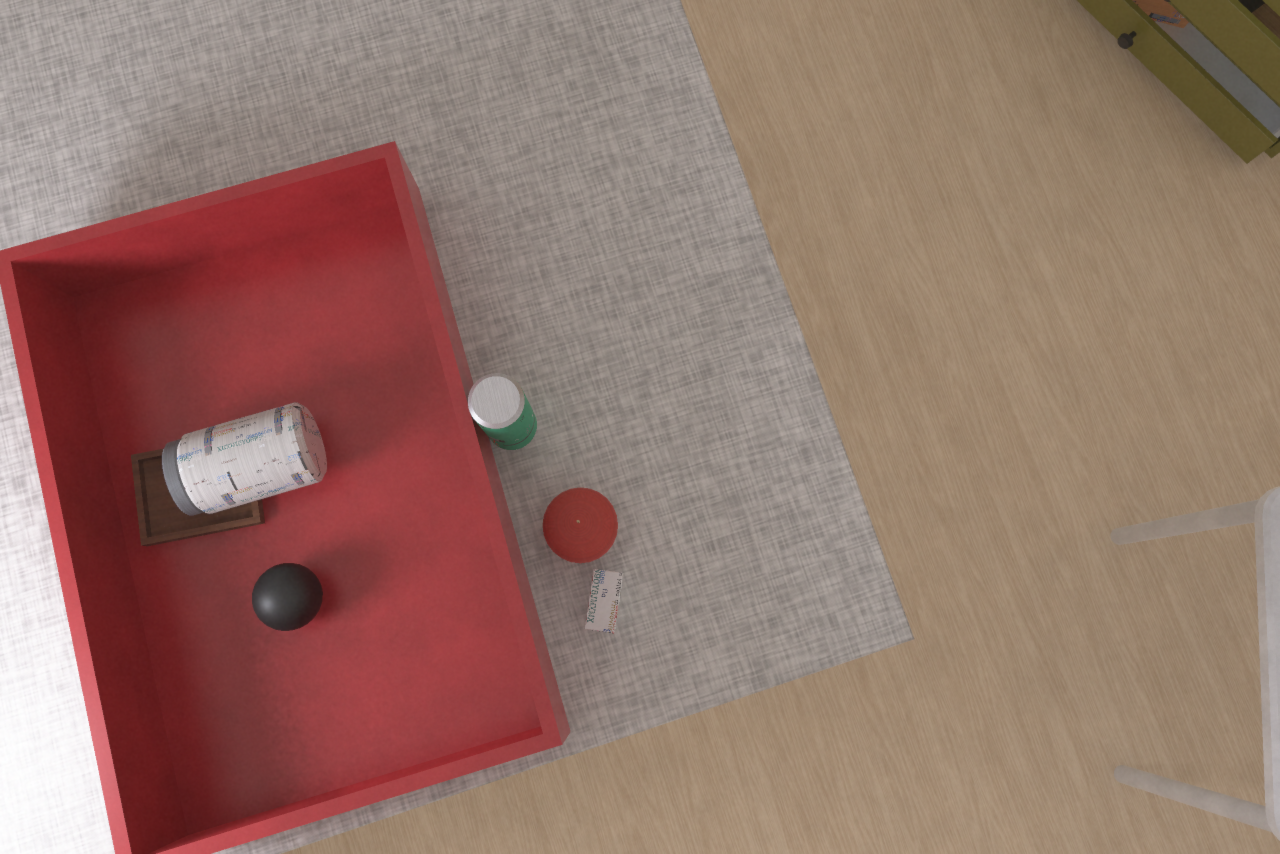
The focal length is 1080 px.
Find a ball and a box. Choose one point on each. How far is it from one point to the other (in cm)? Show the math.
Ball: at (287, 596), depth ≈ 103.5 cm
Box: at (604, 601), depth ≈ 107.8 cm
Offset across the image ≈ 30.3 cm
Depth offset = 107.8 - 103.5 = 4.3 cm
Distance = √(offset across the image² + depth offset²) = √(30.3² + 4.3²) = 30.6 cm
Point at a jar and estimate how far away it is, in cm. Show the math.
Pixel: (244, 460)
Edges: (166, 483), (321, 438)
Span in pixels = √((321 - 166)² + (483 - 438)²) = 161 px
True span ≈ 15.0 cm
Distance from the camera = focal length × true span / span in pixels = 1080 × 15.0 / 161 = 100.6 cm
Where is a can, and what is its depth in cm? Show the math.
Pixel: (502, 411)
Edges: (479, 423), (526, 400)
Span in pixels = √((526 - 479)² + (423 - 400)²) = 52 px
True span ≈ 4.9 cm
Distance from the camera = focal length × true span / span in pixels = 1080 × 4.9 / 52 = 101.8 cm
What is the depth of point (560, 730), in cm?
98.1
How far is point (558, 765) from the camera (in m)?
1.73
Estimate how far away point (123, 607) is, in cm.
106.3
